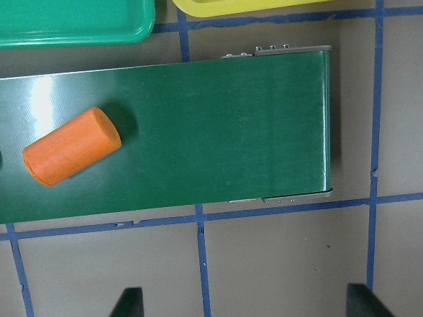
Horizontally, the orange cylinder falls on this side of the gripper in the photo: left
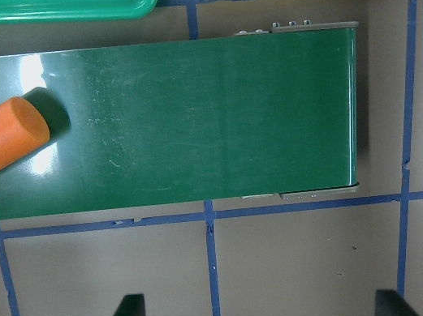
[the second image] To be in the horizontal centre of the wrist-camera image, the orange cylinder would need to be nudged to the right.
